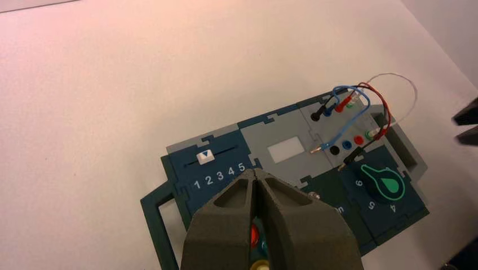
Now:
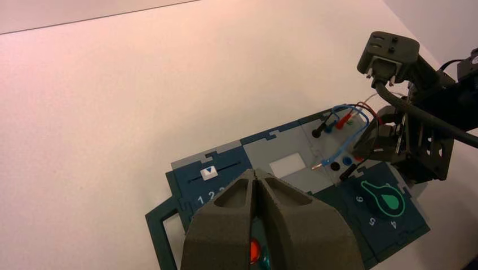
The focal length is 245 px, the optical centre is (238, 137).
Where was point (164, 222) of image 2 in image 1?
[160, 207]
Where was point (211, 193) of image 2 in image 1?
[208, 177]
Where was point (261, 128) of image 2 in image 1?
[259, 111]
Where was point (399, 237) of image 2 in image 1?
[398, 220]
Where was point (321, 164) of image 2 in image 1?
[320, 148]
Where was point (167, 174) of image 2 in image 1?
[162, 158]
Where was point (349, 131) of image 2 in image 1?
[349, 114]
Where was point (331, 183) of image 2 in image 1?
[330, 167]
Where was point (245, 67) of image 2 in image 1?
[242, 50]
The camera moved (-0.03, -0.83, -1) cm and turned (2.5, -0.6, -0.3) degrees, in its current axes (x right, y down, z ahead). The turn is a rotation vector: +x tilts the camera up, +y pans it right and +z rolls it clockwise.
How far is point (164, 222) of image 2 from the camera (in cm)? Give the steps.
In image 1: (160, 207)
Lens distortion: small
With the camera's turn undone = (160, 207) rotated by (-2.5, 0.6, 0.3) degrees = (161, 218)
Parallax in y = 218 - 222 = -4 px, too small to triangulate
Depth ≈ 35.5 cm
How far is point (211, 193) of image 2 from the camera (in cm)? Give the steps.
In image 1: (208, 177)
Lens distortion: small
With the camera's turn undone = (208, 177) rotated by (-2.5, 0.6, 0.3) degrees = (210, 188)
Parallax in y = 188 - 193 = -5 px, too small to triangulate
Depth ≈ 30.8 cm
